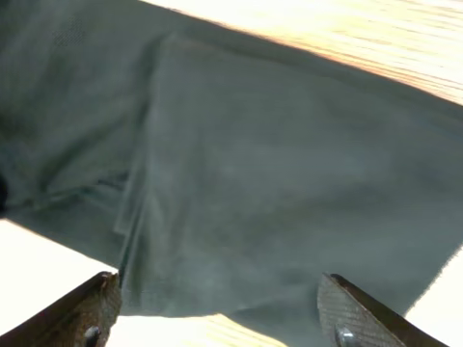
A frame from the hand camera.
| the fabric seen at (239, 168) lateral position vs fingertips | 1.1 centimetres to the right |
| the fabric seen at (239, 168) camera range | 17.7 centimetres |
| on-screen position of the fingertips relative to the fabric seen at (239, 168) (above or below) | below |
